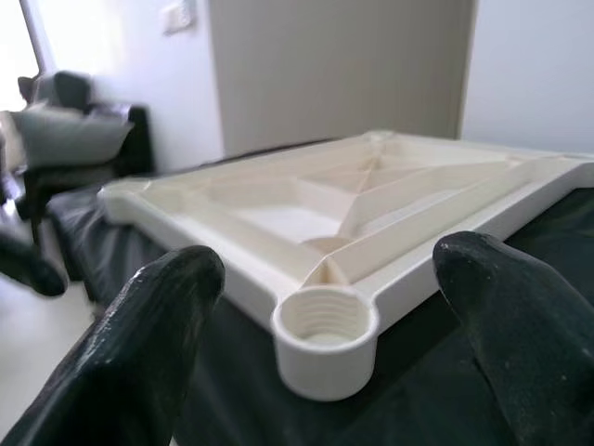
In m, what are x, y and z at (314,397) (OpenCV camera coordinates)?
(0.007, 0.077, 0.161)

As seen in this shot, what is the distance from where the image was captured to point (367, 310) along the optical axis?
0.537 feet

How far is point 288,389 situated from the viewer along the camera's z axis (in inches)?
6.86

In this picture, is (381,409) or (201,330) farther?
(381,409)

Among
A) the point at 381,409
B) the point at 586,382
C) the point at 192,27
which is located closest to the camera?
the point at 586,382

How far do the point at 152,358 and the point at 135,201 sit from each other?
307 mm

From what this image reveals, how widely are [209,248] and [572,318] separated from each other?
79 mm

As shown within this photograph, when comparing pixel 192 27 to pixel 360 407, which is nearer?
pixel 360 407

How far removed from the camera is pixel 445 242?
0.325 feet

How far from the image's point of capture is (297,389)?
0.163m

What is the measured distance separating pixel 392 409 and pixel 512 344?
110 millimetres

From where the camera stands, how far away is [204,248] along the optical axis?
98 mm

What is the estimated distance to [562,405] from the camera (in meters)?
0.060

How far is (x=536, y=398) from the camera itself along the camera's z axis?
6.5cm

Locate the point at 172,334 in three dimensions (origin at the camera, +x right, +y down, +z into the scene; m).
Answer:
(-0.024, 0.022, 0.070)

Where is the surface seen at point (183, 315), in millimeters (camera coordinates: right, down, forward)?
(-23, 20, 76)

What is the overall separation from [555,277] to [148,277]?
7.9cm

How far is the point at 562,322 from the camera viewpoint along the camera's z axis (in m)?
0.061

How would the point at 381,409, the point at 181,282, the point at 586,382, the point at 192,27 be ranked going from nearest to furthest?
the point at 586,382
the point at 181,282
the point at 381,409
the point at 192,27

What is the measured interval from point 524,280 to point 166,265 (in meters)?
0.071

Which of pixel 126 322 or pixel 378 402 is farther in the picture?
pixel 378 402

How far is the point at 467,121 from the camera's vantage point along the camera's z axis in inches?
26.79
